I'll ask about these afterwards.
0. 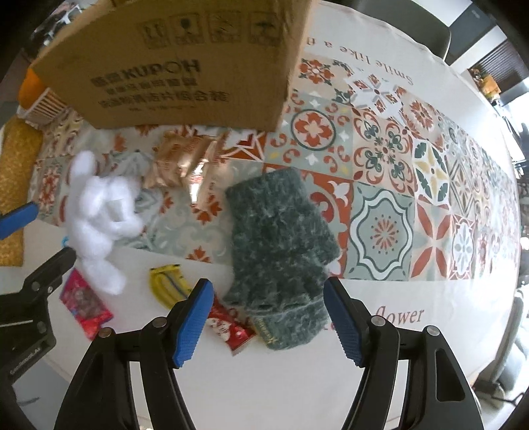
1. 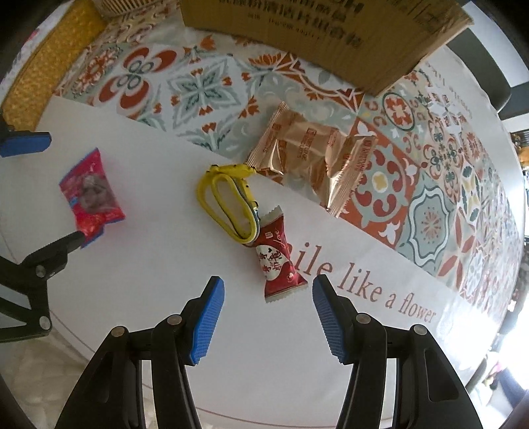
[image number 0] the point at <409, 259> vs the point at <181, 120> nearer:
the point at <181, 120>
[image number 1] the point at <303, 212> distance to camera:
161mm
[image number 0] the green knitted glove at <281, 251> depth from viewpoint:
171mm
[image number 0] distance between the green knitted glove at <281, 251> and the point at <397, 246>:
136mm
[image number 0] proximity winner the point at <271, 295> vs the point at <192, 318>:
the point at <192, 318>
